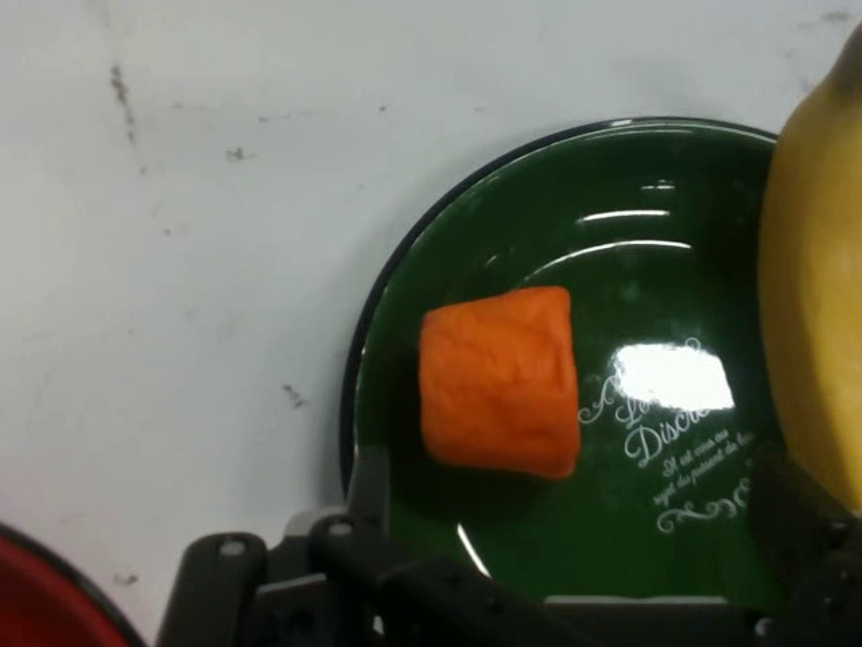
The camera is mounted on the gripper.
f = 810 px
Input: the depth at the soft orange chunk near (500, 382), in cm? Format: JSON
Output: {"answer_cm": 23.9}
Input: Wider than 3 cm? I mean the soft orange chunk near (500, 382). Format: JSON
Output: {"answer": true}
